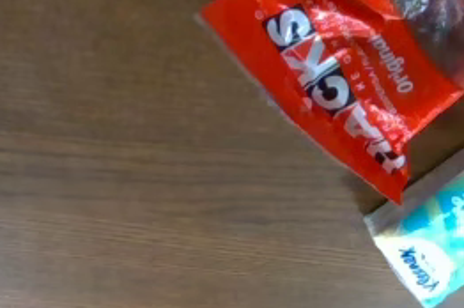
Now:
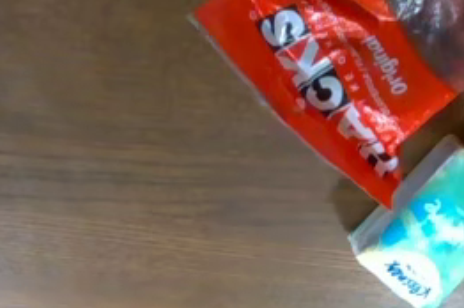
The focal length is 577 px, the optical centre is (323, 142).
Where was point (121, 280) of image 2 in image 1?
[122, 278]
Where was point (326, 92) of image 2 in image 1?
[332, 91]
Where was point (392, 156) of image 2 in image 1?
[399, 154]
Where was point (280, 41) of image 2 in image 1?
[286, 41]
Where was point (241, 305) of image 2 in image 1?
[243, 303]
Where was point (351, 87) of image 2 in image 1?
[357, 86]
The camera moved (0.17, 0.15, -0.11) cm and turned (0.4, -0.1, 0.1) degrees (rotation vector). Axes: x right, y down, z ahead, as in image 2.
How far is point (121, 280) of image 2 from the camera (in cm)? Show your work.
In image 1: (122, 278)
Lens distortion: small
Without the rotation = (122, 278) rotated by (-0.4, 0.1, -0.1) degrees = (123, 283)
Disparity in y = 283 - 280 = 3 px, too small to triangulate
Depth by eye ≈ 29.1 cm
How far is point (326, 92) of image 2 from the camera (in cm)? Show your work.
In image 1: (332, 91)
Lens distortion: small
Without the rotation = (332, 91) rotated by (-0.4, 0.1, -0.1) degrees = (333, 95)
Disparity in x = 333 - 326 = 7 px, too small to triangulate
Depth by eye ≈ 24.7 cm
